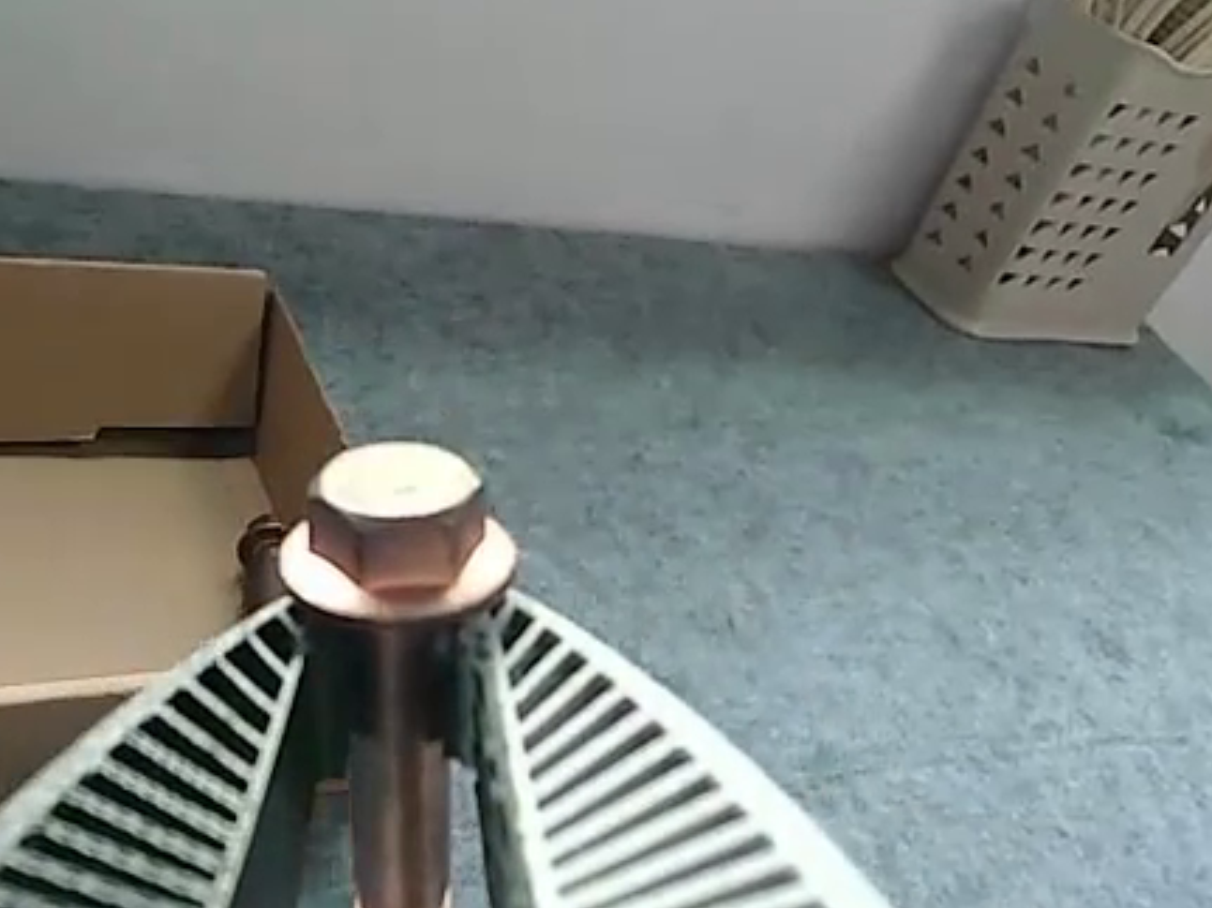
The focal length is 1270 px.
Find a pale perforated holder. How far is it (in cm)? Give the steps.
Position in the image: (1100, 139)
Opposite edges: (1018, 335), (1169, 59)
Span in the image = sqrt((1169 - 1018)**2 + (335 - 59)**2) = 315 px
Physical span ~ 14.9 cm
Depth = focal length * physical span / span in the image = 1270 * 14.9 / 315 = 60.1 cm
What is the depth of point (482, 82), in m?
0.54
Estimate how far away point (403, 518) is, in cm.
10.7
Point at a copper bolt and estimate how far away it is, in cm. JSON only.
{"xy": [403, 825], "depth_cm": 11.9}
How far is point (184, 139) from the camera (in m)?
0.51
